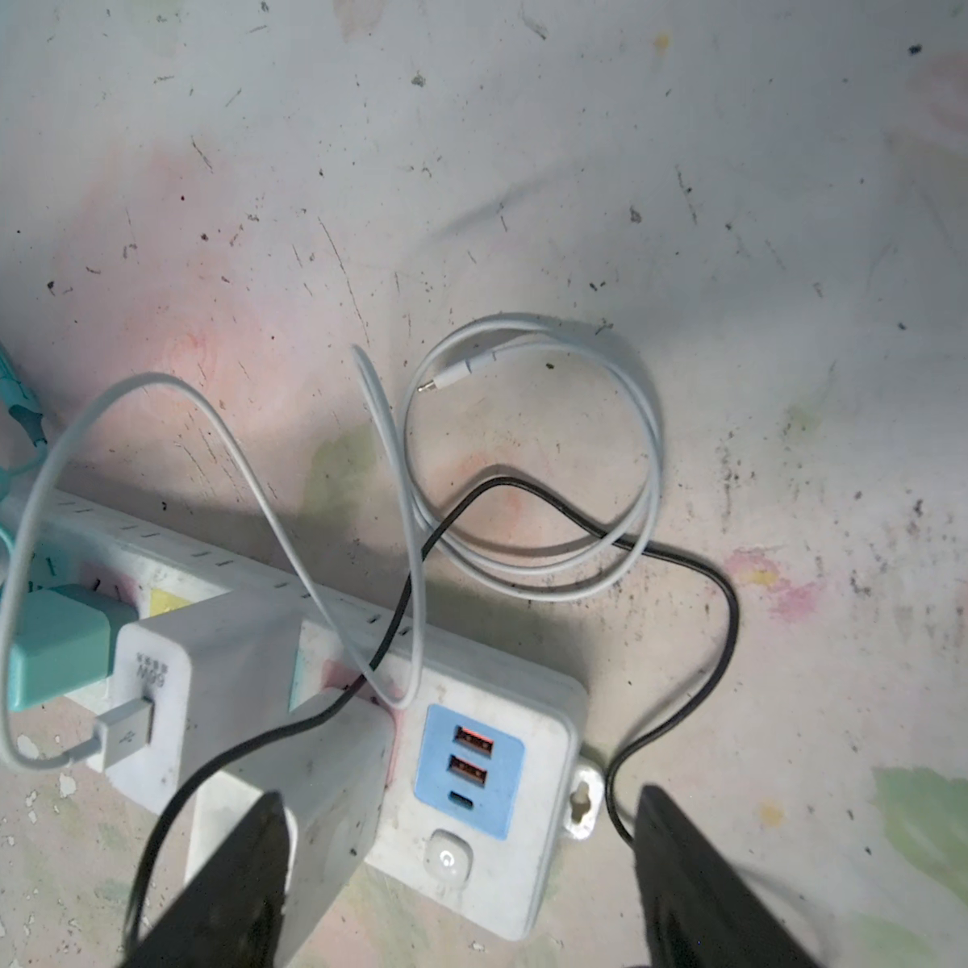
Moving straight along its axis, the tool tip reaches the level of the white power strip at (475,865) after 1.7 inches.
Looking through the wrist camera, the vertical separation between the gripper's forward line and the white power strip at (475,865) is 3.4 inches down.
